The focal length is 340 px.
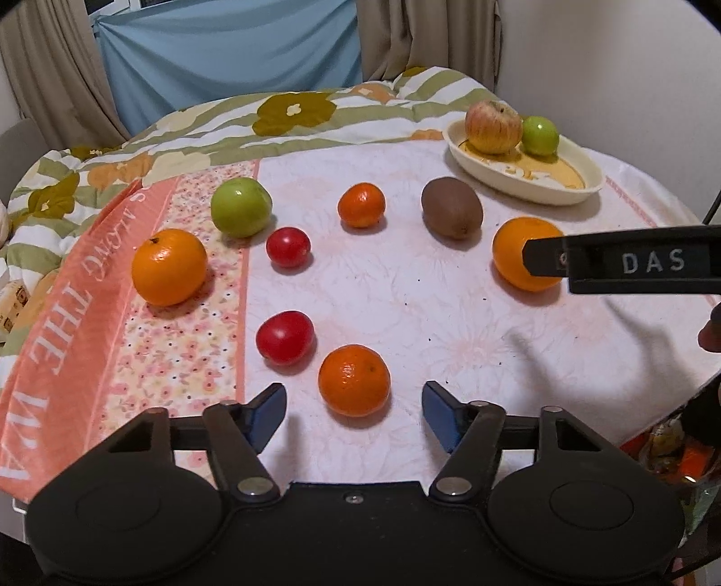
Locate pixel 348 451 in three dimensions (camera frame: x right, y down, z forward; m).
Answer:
(-0.004, 0.071, 0.164)

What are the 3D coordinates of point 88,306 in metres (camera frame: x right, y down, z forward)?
(-0.213, -0.006, 0.207)

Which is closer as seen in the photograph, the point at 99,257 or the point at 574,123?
the point at 99,257

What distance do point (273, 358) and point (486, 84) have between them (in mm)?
1637

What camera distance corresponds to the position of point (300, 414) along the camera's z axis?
178mm

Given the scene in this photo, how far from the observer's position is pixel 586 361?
0.18 meters

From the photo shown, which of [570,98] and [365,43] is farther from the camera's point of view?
[365,43]

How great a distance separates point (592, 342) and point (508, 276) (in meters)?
0.08

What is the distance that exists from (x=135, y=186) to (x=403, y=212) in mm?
352

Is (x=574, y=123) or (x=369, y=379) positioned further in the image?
(x=574, y=123)

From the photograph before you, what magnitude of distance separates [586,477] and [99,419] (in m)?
0.25

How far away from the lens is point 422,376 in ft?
0.62

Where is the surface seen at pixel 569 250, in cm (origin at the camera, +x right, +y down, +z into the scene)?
(8.1, -2.4, 10.7)

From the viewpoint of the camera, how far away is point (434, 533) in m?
0.05

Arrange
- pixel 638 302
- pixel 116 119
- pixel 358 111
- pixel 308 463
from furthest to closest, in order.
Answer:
1. pixel 116 119
2. pixel 358 111
3. pixel 638 302
4. pixel 308 463

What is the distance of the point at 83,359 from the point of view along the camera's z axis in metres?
0.18

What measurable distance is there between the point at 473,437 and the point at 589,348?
171 millimetres

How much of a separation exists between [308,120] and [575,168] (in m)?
0.74

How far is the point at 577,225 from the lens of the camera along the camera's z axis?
0.901 feet

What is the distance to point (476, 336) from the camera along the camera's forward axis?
20.4 cm

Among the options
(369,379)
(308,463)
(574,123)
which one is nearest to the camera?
(369,379)

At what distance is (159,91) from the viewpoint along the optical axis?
1.09 metres

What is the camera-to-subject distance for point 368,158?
35.6 centimetres
